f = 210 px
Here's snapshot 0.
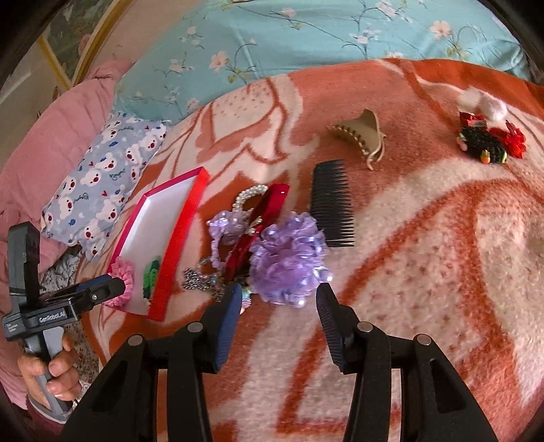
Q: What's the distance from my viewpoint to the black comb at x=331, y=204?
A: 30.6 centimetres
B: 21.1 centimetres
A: B: 21.1 centimetres
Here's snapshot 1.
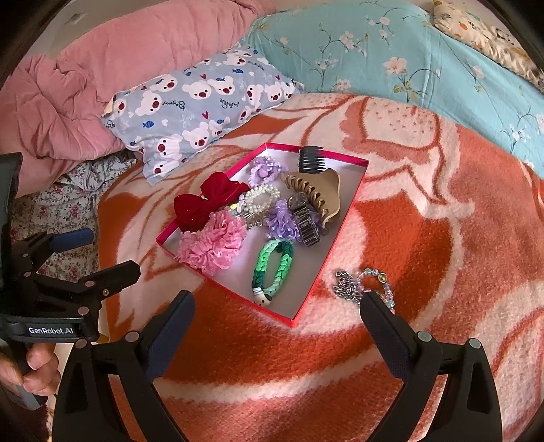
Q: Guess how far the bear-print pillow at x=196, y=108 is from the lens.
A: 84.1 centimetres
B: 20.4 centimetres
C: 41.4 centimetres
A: C: 41.4 centimetres
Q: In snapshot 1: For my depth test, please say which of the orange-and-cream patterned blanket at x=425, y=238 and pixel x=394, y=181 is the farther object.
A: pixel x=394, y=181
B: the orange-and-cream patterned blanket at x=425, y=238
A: A: pixel x=394, y=181
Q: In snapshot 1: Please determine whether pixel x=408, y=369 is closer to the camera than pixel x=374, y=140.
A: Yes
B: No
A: A: Yes
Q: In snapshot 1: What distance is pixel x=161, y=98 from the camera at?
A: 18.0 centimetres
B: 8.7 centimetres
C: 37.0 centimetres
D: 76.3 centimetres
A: C: 37.0 centimetres
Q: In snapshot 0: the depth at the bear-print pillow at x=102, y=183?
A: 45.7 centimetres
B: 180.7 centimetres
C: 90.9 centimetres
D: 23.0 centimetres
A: A: 45.7 centimetres
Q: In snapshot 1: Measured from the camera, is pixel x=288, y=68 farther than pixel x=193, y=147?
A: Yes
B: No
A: A: Yes
